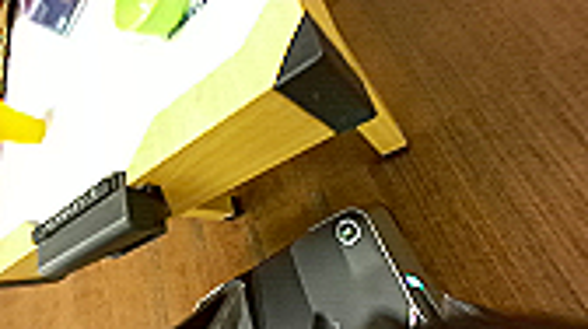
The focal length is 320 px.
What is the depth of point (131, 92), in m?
0.42
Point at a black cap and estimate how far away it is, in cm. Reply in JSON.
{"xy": [320, 75], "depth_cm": 27.2}
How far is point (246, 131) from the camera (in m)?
0.34
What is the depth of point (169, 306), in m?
1.41
